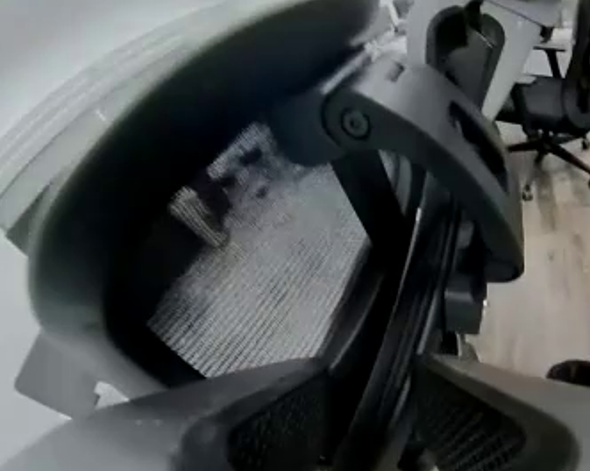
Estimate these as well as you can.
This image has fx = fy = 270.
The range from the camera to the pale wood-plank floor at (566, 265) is eighty-five centimetres.
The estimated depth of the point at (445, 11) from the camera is fifteen centimetres.
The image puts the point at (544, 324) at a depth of eighty centimetres.
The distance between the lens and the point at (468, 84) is sixteen centimetres.
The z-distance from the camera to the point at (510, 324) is ninety centimetres.
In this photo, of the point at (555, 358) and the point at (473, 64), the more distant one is the point at (555, 358).
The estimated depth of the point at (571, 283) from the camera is eighty centimetres.
